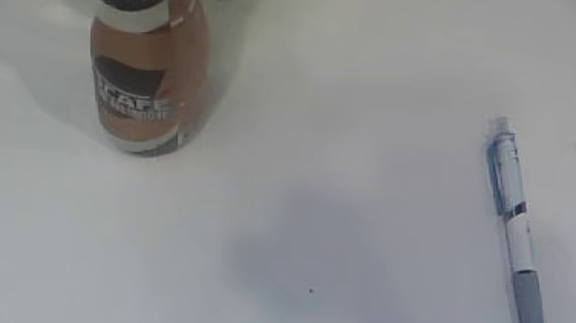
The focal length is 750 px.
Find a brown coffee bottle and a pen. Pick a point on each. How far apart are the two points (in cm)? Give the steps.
Brown coffee bottle: pixel (147, 28), depth ≈ 31.9 cm
Pen: pixel (506, 167), depth ≈ 42.4 cm
Gap in the image plane ≈ 19.9 cm
Depth gap = 42.4 - 31.9 = 10.5 cm
Distance = √(gap in the image plane² + depth gap²) = √(19.9² + 10.5²) = 22.5 cm
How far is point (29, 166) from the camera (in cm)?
41.0
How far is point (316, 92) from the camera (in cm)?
44.3
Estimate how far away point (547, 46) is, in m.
0.469
